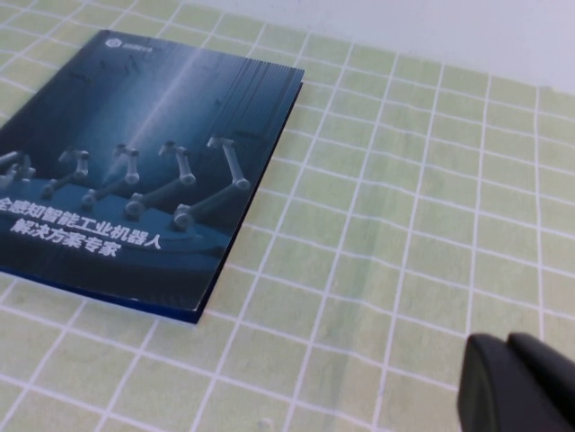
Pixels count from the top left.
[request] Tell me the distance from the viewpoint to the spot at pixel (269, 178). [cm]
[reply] ~43.7 centimeters.
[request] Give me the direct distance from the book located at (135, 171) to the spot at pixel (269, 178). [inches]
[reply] ~4.1 inches.
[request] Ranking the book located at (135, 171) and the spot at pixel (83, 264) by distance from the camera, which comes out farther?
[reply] The book located at (135, 171).
